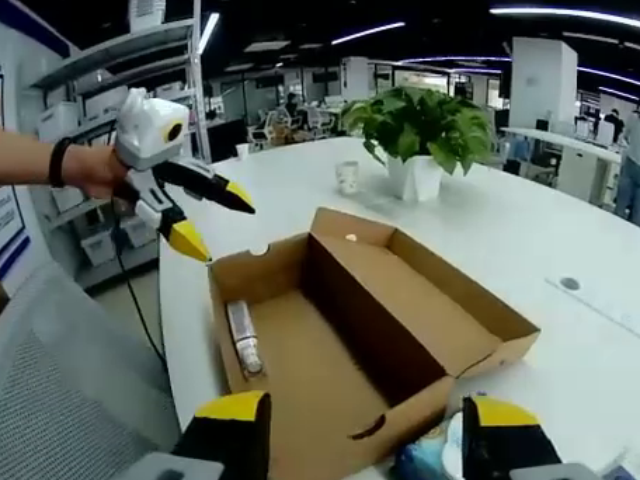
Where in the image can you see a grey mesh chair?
[58,402]

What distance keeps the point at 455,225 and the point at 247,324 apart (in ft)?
1.580

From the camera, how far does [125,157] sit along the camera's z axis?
26.0cm

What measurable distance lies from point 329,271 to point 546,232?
54.0 centimetres

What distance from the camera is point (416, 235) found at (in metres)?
0.572

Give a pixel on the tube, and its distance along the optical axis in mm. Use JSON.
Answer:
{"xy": [243, 334], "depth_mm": 334}

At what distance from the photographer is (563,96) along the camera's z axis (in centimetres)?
330.8

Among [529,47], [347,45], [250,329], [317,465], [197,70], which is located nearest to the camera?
[317,465]

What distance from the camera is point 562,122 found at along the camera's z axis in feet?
11.420

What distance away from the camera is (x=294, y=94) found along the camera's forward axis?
5.904 meters

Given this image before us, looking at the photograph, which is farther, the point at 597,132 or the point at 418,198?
the point at 597,132

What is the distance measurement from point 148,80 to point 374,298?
415.2 centimetres

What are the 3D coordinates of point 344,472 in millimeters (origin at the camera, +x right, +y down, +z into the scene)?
(12, 186, 185)

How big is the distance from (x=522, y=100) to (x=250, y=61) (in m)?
5.514

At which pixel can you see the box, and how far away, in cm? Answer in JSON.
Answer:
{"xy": [352, 331], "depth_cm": 34.0}

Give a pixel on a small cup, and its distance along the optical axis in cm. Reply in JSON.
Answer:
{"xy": [348, 177], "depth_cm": 80.9}

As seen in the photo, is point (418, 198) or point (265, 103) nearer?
point (418, 198)

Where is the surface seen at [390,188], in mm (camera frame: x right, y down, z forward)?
(205, -152, 843)

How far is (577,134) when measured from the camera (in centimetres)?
334.3

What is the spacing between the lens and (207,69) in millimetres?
5290

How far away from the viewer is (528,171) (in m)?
3.201
